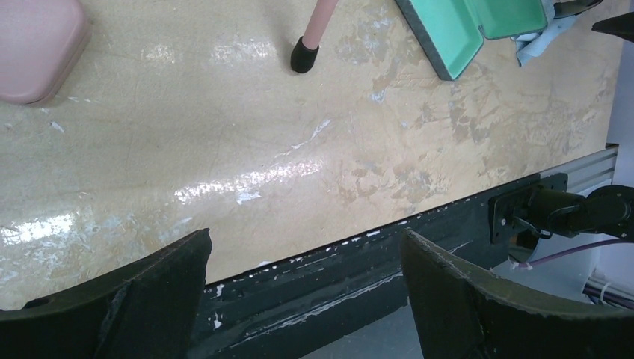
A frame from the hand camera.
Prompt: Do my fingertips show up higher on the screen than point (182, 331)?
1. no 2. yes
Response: 2.

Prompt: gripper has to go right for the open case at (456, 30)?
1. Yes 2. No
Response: 1.

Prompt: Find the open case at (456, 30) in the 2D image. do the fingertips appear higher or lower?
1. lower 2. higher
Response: 1.

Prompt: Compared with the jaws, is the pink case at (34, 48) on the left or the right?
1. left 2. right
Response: 1.

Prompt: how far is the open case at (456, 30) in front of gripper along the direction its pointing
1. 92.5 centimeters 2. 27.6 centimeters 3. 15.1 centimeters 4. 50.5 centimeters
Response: 2.

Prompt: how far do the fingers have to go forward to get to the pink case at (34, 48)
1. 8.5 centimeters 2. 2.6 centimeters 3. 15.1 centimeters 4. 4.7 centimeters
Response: 1.

